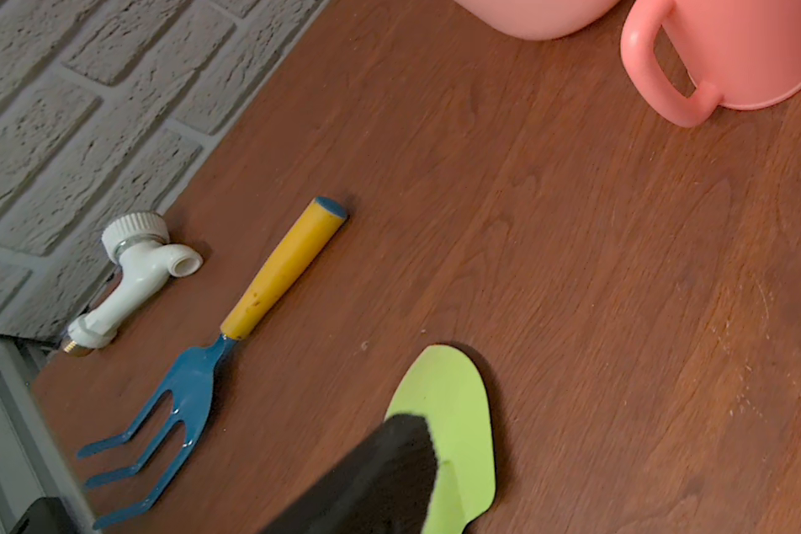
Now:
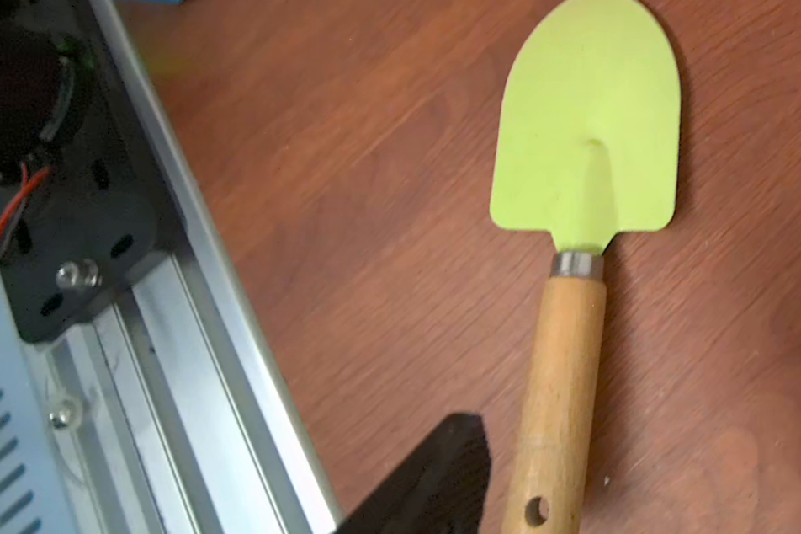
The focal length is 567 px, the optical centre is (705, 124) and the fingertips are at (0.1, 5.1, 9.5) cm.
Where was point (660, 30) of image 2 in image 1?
[470, 362]
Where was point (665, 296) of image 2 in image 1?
out of view
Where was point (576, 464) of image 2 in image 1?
out of view
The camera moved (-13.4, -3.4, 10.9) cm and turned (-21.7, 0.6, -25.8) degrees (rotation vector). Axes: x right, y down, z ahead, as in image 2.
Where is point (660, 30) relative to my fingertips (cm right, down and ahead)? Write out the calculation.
In image 1: (470, 362)
Lens distortion: small
With the camera's turn undone = (470, 362) rotated by (21.7, -0.6, 25.8) degrees = (444, 23)
Shift in x = 444 - 660 = -216 px
Pixels from centre = 444 - 705 = -261 px
Depth = (focal length · move right - pixels from centre · move ahead) / shift = (567 · (-13.4) - (-261) · 10.9) / (-216) = (-7597.8 - (-2844.9)) / (-216) = -4752.9 / (-216) = 22.0 cm
Right of the camera ≈ -1.8 cm
Down from the camera ≈ -3.4 cm
From the fingertips = (right, down, depth) - fingertips = (-1.8, -3.4, 22.0) - (0.1, 5.1, 9.5) = (-1.9, -8.5, 12.5) cm
Between the fingers? no
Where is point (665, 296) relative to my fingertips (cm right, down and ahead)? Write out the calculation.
In image 1: out of view, so can't triangulate
Depth ≈ 20.6 cm
Right of the camera ≈ -1.5 cm
Down from the camera ≈ 5.8 cm
From the fingertips = (right, down, depth) - fingertips = (-1.5, 5.8, 20.6) - (0.1, 5.1, 9.5) = (-1.6, 0.7, 11.1) cm
Between the fingers? no
